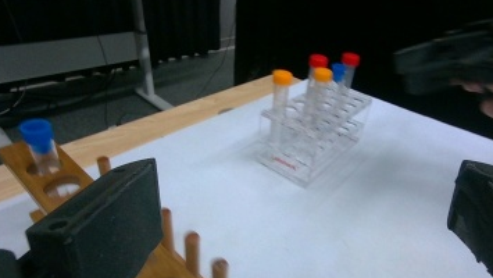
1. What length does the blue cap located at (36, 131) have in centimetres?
2.3 cm
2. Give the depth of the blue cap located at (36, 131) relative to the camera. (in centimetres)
19.4 cm
